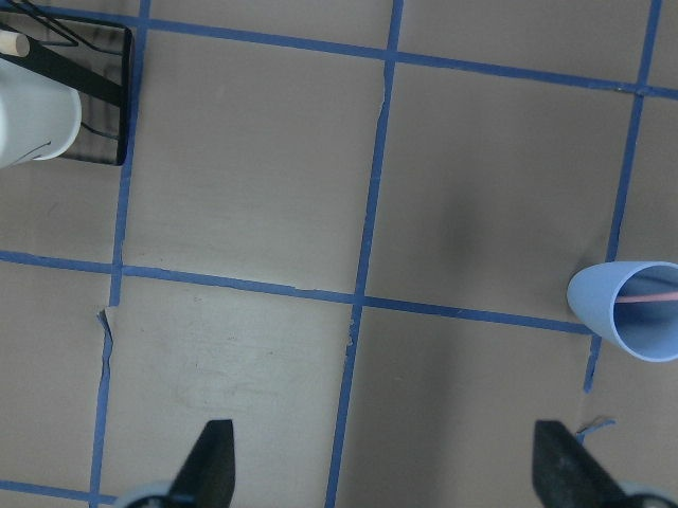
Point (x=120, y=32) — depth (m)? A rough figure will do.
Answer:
0.46 m
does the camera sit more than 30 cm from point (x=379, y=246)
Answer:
yes
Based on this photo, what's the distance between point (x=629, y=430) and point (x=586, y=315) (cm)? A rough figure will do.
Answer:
16 cm
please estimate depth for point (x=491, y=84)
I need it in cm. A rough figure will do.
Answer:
47 cm
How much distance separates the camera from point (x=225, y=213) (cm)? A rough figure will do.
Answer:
48 cm
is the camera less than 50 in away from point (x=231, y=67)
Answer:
yes
